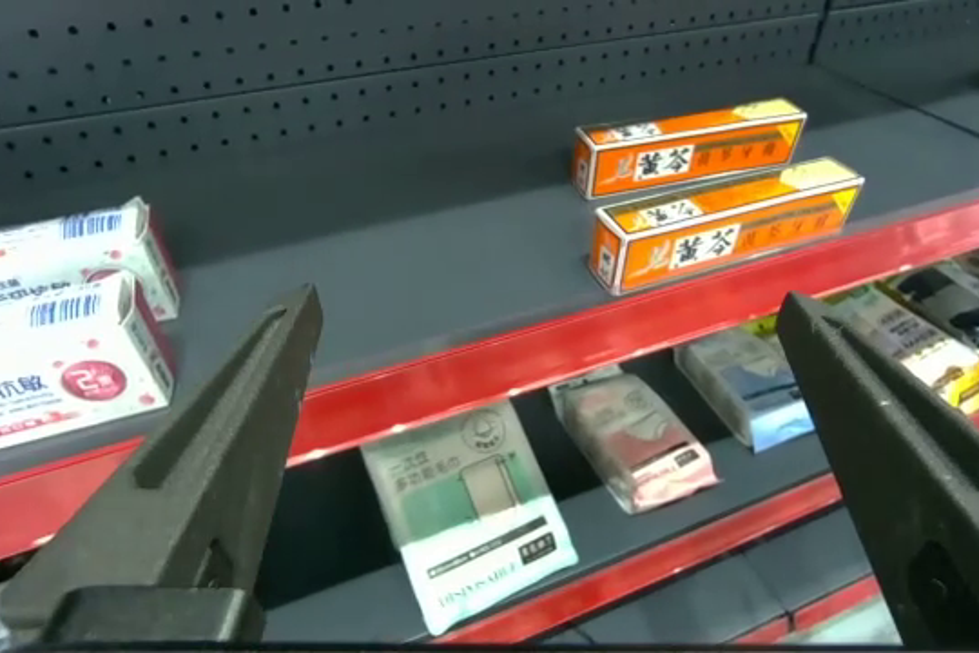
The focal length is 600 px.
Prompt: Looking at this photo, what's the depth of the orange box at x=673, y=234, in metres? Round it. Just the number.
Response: 0.36

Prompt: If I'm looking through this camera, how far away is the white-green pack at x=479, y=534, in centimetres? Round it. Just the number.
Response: 62

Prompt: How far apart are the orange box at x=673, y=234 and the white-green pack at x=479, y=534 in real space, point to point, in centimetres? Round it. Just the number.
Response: 39

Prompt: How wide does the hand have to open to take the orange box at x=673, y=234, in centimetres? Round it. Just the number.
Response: 5

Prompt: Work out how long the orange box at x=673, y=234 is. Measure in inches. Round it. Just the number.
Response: 7

